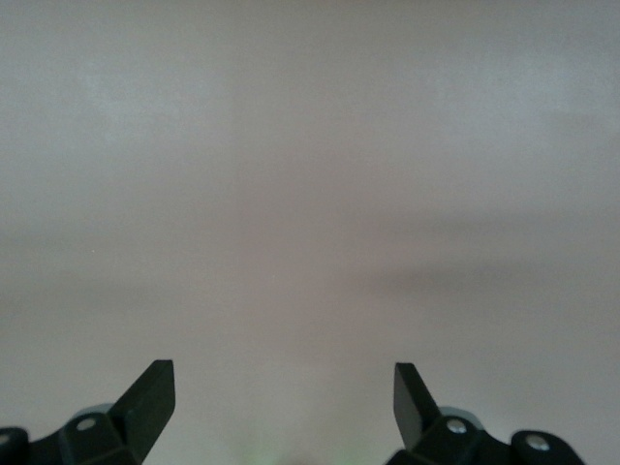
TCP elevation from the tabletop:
415 mm.
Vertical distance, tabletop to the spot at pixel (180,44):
0 mm.
